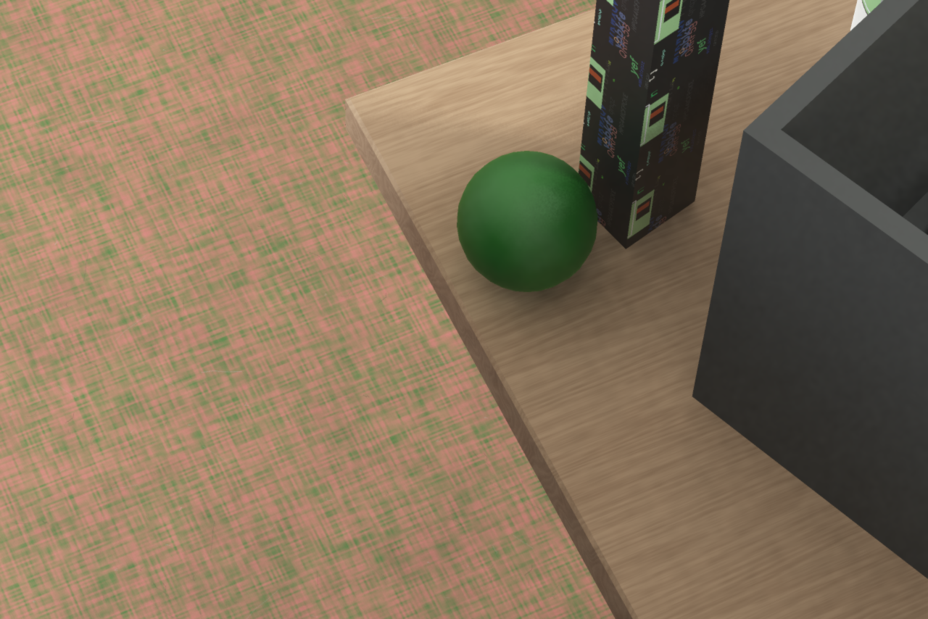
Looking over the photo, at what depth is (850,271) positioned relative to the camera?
111.1 centimetres

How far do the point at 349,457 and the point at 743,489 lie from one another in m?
0.889

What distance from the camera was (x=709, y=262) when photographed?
1.327 meters

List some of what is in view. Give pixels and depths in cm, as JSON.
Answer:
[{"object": "ball", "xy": [527, 221], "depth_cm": 126.2}]

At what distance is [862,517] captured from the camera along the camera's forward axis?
4.076ft

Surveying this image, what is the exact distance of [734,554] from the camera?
1241 millimetres

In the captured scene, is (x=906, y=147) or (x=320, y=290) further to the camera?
(x=320, y=290)

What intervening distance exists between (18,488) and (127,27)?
1.530ft

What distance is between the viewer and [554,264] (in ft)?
4.176

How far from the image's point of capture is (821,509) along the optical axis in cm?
125.4

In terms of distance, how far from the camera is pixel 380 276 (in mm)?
2211

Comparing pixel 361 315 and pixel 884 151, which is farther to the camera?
pixel 361 315

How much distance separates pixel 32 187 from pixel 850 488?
1.170m

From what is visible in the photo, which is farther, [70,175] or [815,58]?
[70,175]

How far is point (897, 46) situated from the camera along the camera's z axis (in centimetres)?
115.6

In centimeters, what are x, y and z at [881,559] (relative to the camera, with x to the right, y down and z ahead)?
(19.6, 11.7, 124.1)

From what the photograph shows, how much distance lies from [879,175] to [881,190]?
0.073 feet

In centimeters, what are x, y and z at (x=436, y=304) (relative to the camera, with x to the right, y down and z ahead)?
(-2.3, -0.5, 219.8)
